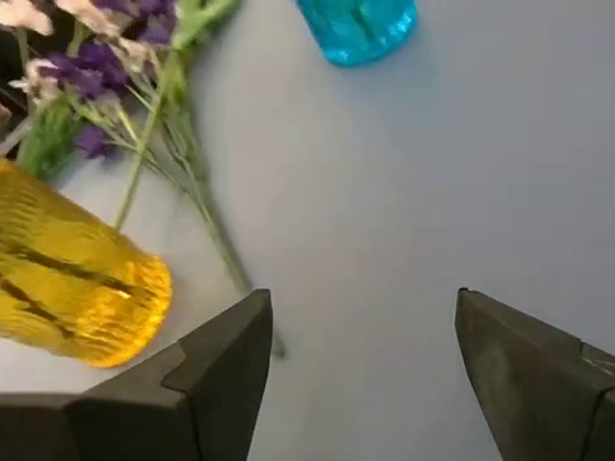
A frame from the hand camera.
Prompt: Find the depth of the yellow vase @ <42, 282>. (in mm) A rough figure will do.
Response: That's 164 mm.

Prompt: Which one's nearer, the point at <121, 169> or the point at <42, 169>?
Response: It's the point at <121, 169>.

Prompt: Can you estimate how far the point at <496, 85> is from the point at <130, 319> in mm? A rough figure will do.
Response: It's about 201 mm.

Prompt: camera to the point at <46, 234> distance pls
(in mm) A rough figure will do.
Response: Estimated at 168 mm.

